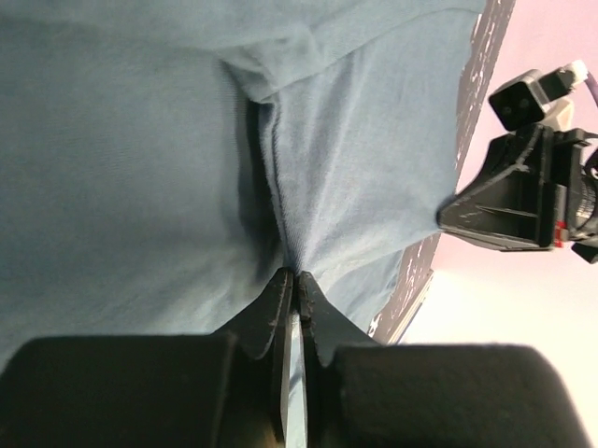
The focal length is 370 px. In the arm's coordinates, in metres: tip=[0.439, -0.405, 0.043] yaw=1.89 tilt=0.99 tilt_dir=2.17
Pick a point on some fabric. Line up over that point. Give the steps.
Fabric: at (159, 191)
Going straight down, the gripper lands at: (255, 254)
Gap right in the image ≈ -0.037 m
Gap up in the image ≈ 0.048 m
Image right, in the arm's axes = (cos(yaw), sin(yaw)) = (cos(1.89), sin(1.89)) = (-0.314, 0.949)
Image up, in the arm's axes = (-sin(yaw), cos(yaw)) = (-0.949, -0.314)
Move = gap right * image right + gap up * image up = -0.037 * (-0.314, 0.949) + 0.048 * (-0.949, -0.314) = (-0.034, -0.050) m
New position = tip + move = (0.439, -0.405) + (-0.034, -0.050) = (0.405, -0.455) m
Distance to move = sqrt((-0.034)^2 + (-0.050)^2) = 0.060 m
Lined up already (within 0.02 m)? 0.060 >= 0.02, so no
